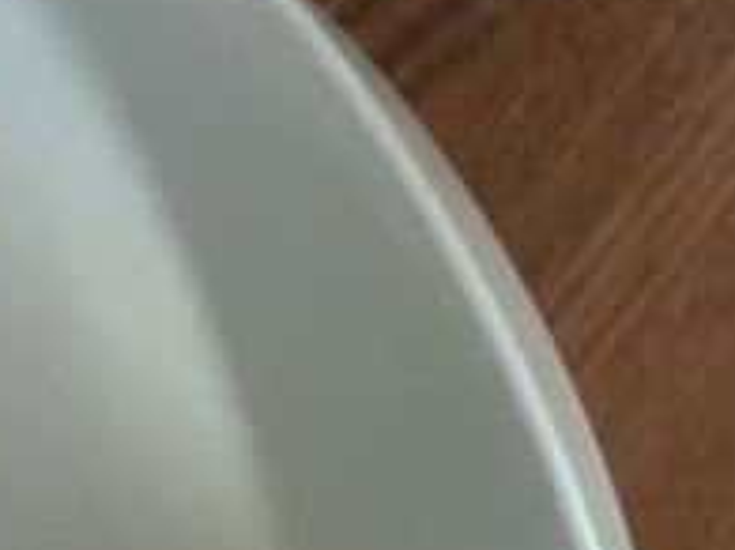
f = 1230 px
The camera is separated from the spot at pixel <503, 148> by 15.7cm.
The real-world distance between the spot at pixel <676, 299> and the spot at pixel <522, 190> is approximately 2.4cm.
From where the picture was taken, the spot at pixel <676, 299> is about 15.6cm away.
